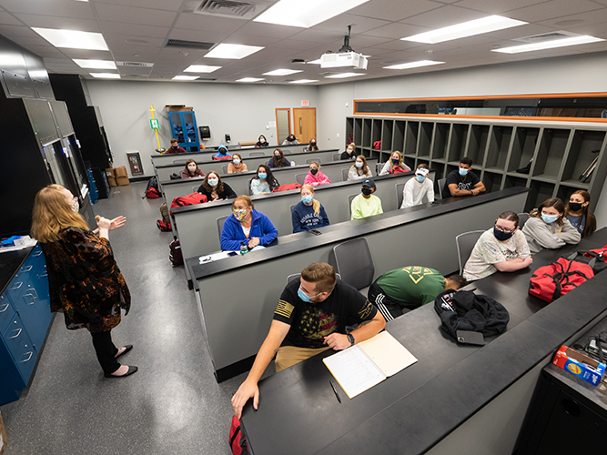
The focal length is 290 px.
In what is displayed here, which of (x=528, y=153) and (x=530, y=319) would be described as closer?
(x=530, y=319)

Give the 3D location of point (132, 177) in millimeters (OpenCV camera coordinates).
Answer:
(-5896, -1726, 10652)

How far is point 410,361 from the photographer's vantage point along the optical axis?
57.5 inches

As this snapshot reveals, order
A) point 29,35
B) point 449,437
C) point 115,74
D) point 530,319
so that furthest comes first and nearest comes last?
1. point 115,74
2. point 29,35
3. point 530,319
4. point 449,437

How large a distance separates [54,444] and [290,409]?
2.05 m

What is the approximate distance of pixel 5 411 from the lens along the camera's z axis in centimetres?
245

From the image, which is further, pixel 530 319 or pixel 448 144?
pixel 448 144

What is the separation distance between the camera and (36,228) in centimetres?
214

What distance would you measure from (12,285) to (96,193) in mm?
6576

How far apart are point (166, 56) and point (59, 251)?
446 centimetres

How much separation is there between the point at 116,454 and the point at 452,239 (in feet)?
12.5

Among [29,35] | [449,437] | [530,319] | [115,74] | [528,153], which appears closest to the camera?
[449,437]

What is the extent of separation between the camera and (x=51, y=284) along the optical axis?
7.58 ft

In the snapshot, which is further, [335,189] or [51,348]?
[335,189]

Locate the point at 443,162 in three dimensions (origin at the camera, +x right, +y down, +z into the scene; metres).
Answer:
(3.27, -1.51, 6.60)

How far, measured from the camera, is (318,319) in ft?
6.22

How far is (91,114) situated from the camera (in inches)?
324

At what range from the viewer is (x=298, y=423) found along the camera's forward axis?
121 centimetres

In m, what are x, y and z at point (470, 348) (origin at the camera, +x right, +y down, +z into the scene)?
(0.93, 0.66, 1.56)

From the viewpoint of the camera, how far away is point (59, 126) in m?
4.92

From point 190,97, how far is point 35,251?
29.8 feet

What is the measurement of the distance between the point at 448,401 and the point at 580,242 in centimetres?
311

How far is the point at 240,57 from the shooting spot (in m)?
5.42
